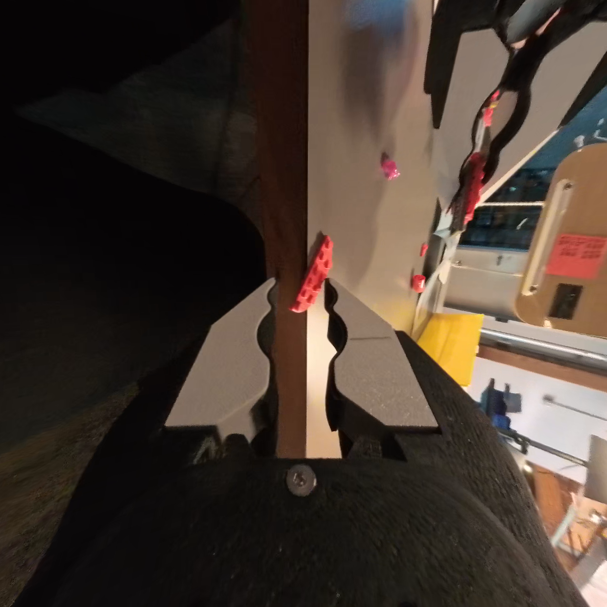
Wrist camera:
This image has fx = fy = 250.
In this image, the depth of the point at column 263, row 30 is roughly 11.2cm.
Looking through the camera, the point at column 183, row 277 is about 18.4cm away.
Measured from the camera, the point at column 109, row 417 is 68.1cm away.
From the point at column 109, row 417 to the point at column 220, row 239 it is 74.8cm.
